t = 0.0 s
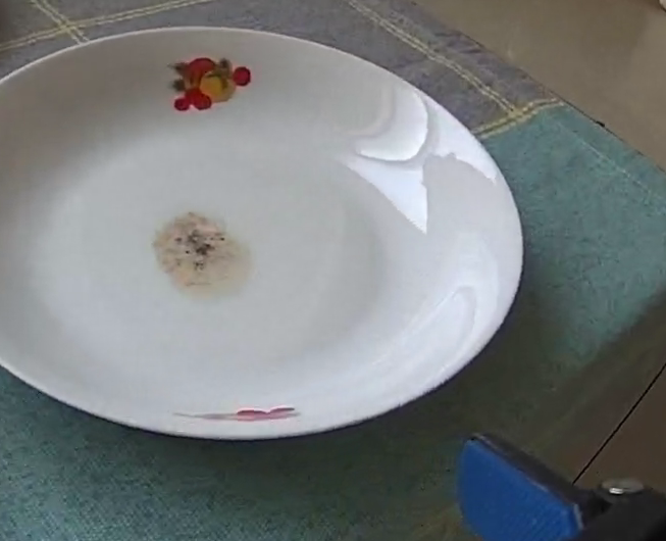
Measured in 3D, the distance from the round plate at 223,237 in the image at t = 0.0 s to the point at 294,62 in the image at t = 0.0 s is 8.4 centimetres.
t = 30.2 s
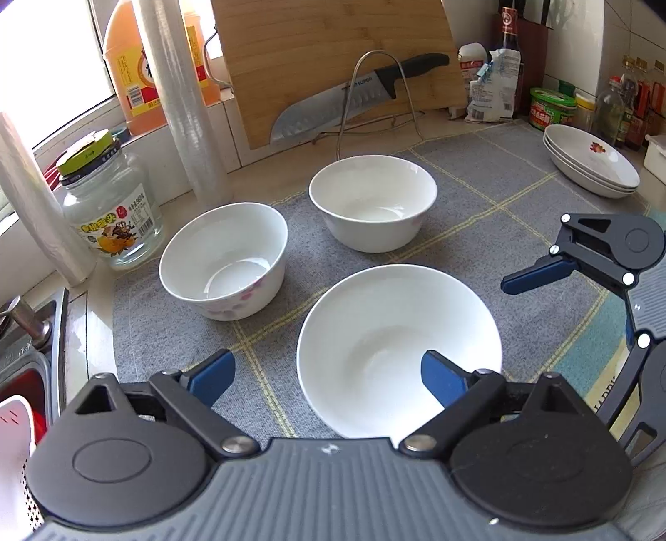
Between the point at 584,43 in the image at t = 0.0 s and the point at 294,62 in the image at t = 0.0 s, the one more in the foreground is the point at 294,62 in the image at t = 0.0 s.
